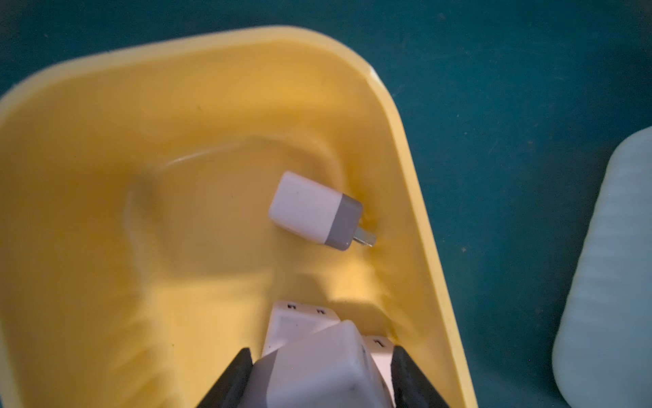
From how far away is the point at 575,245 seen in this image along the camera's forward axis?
18.1 centimetres

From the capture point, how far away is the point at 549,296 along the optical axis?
0.177 m

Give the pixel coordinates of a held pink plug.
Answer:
(318, 364)

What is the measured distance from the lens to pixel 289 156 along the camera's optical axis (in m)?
0.151

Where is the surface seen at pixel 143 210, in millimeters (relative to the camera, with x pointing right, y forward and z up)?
(-109, 139, 3)

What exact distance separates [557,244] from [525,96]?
4.40 inches

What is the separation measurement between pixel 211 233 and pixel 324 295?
82 millimetres

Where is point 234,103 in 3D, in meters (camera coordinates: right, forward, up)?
(-0.045, 0.117, 0.053)

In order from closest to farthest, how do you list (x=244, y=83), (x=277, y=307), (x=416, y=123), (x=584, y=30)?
(x=244, y=83)
(x=277, y=307)
(x=416, y=123)
(x=584, y=30)

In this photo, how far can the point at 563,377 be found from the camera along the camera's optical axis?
6.17 inches

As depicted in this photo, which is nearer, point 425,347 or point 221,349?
point 425,347

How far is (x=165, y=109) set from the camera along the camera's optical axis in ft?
0.351

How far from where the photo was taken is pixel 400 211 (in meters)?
0.107

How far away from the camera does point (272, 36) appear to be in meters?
0.087

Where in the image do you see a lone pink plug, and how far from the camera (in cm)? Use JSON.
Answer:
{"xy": [314, 209], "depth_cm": 12.2}

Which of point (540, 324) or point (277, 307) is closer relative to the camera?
point (277, 307)

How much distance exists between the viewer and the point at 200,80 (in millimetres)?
97

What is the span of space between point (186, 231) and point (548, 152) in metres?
0.273

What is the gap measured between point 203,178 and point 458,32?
211 mm
